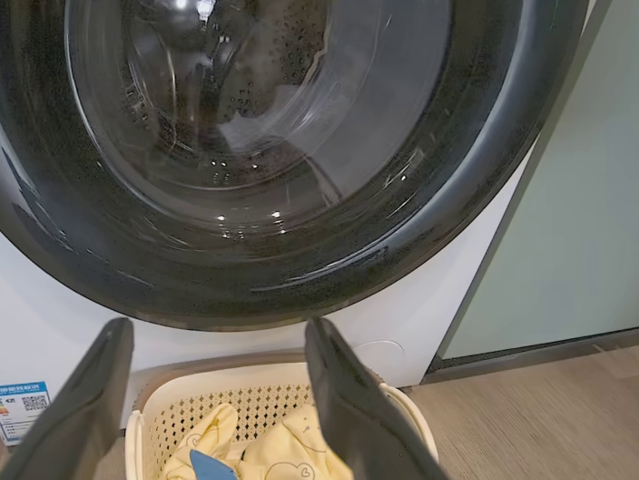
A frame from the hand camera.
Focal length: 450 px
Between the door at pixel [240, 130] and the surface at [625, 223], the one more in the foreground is the door at pixel [240, 130].
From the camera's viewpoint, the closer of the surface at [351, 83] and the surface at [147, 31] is the surface at [147, 31].
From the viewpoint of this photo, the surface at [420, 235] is 45 centimetres away.
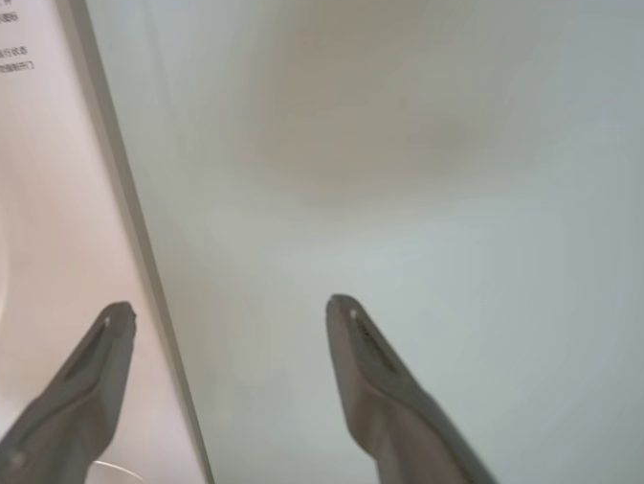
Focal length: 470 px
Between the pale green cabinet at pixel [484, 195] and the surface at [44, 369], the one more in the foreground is the pale green cabinet at pixel [484, 195].
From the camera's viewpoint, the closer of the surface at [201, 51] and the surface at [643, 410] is the surface at [201, 51].
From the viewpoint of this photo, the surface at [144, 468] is 40 centimetres away.
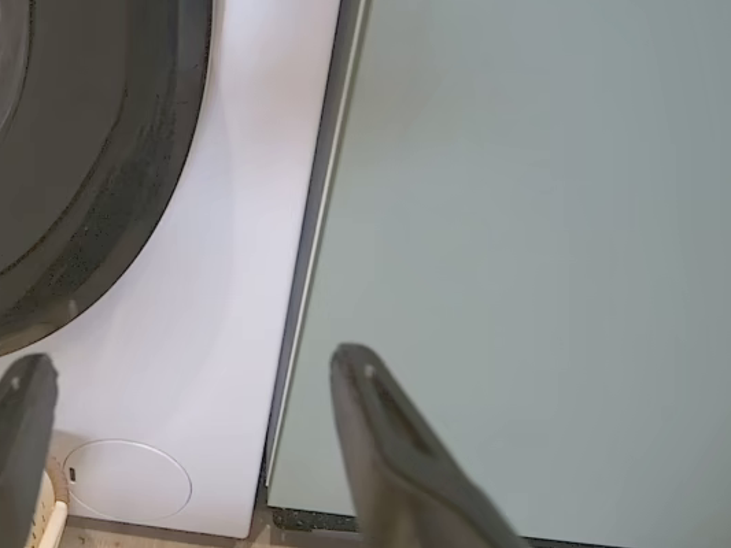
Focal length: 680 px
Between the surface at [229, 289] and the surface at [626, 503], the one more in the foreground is the surface at [229, 289].
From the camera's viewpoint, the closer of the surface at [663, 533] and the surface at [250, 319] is the surface at [250, 319].
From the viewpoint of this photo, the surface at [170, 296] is 42 centimetres away.
